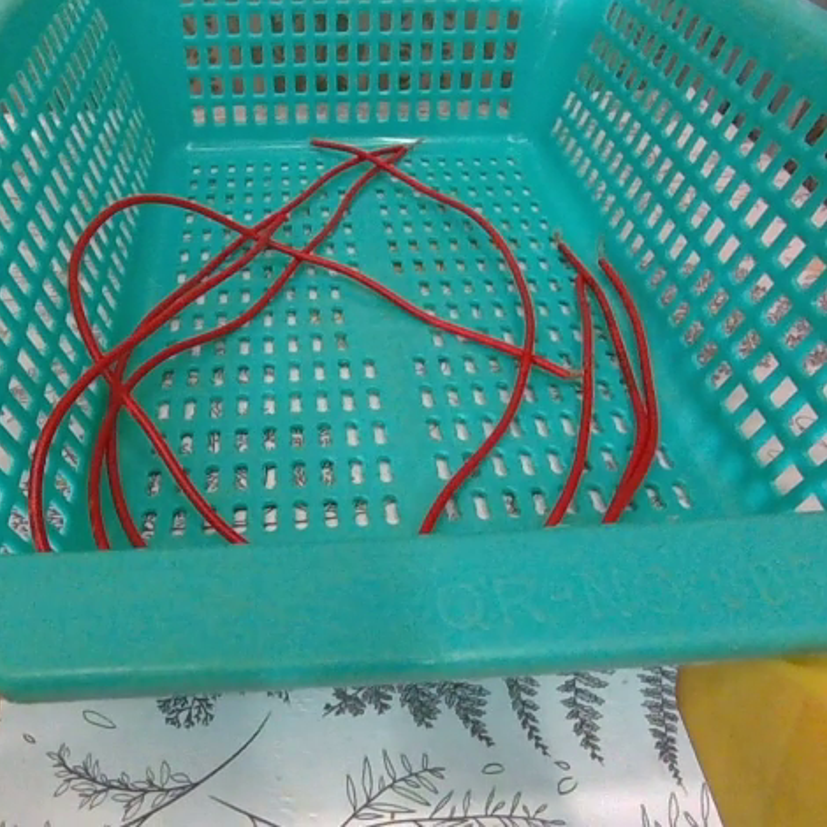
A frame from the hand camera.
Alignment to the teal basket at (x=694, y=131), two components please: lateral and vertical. Right: 13 cm, then up: 6 cm.
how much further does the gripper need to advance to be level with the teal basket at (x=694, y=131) Around 20 cm.
